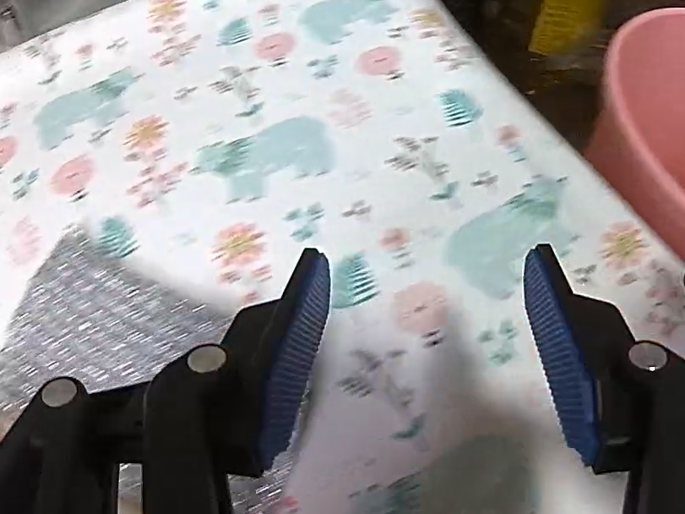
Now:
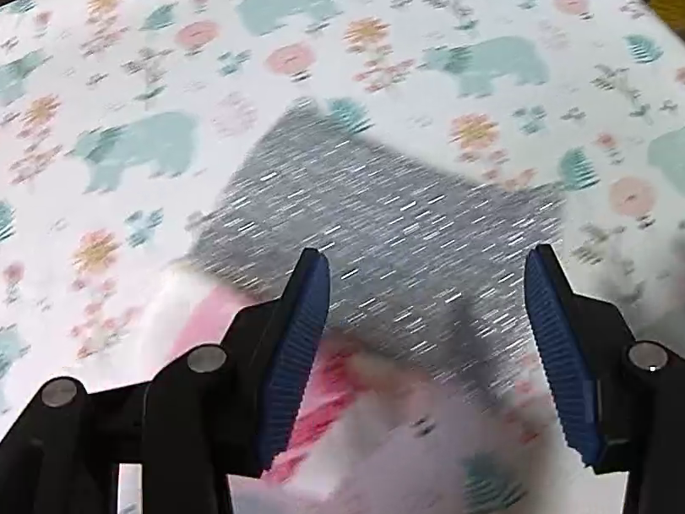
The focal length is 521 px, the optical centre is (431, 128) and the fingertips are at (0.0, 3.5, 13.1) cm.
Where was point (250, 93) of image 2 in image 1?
[36, 218]
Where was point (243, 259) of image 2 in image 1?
[21, 398]
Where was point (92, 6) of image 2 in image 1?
out of view
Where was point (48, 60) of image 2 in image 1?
out of view
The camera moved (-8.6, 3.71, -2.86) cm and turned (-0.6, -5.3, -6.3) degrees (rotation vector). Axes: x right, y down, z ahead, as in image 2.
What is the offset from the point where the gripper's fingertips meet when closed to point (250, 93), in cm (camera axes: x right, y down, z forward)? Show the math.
In image 1: (36, 218)
Lens distortion: too large to triangulate
Depth ≈ 23.7 cm
Right of the camera ≈ -8.6 cm
Down from the camera ≈ -1.7 cm
From the fingertips = (right, down, depth) - fingertips = (-8.6, -1.7, 23.7) - (0.0, 3.5, 13.1) = (-8.6, -5.2, 10.6) cm
Between the fingers? no
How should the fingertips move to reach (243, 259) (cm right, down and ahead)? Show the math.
In image 1: (21, 398)
Lens distortion: too large to triangulate
Depth ≈ 17.8 cm
Right of the camera ≈ -6.9 cm
Down from the camera ≈ 4.8 cm
From the fingertips = (right, down, depth) - fingertips = (-6.9, 4.8, 17.8) - (0.0, 3.5, 13.1) = (-6.9, 1.3, 4.7) cm
Between the fingers? no
